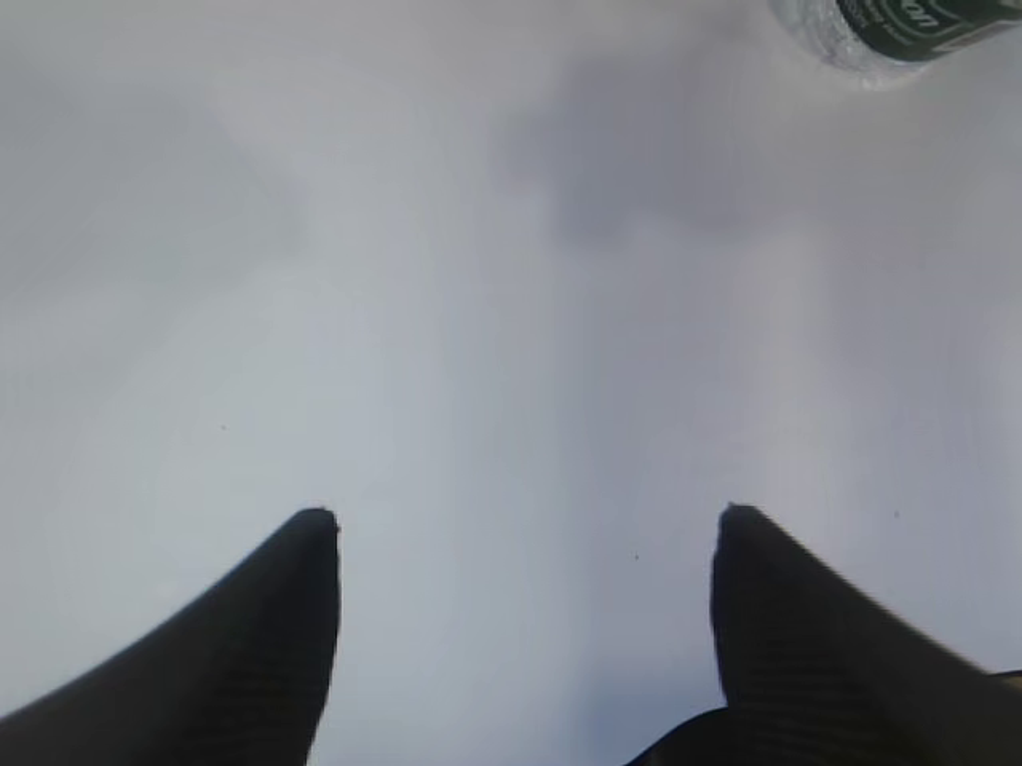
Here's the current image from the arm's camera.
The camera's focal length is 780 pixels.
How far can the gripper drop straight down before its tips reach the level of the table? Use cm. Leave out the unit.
15.4
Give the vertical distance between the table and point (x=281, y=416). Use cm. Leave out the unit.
0.0
